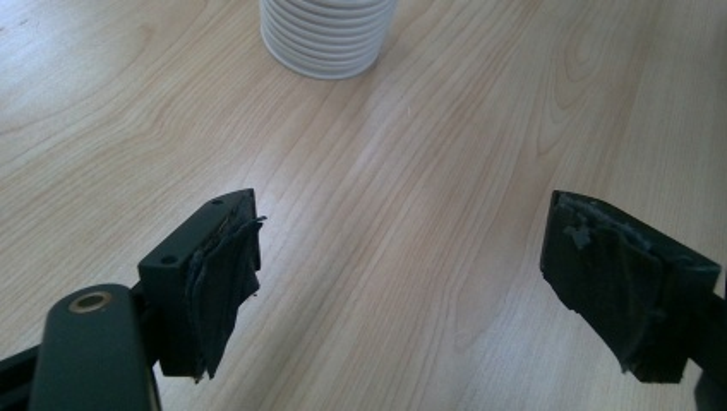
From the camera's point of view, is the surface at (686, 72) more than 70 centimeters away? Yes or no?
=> no
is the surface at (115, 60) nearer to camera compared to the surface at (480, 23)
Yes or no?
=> yes
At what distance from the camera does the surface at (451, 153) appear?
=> 20.9 centimeters
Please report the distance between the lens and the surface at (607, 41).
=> 28.2 centimeters
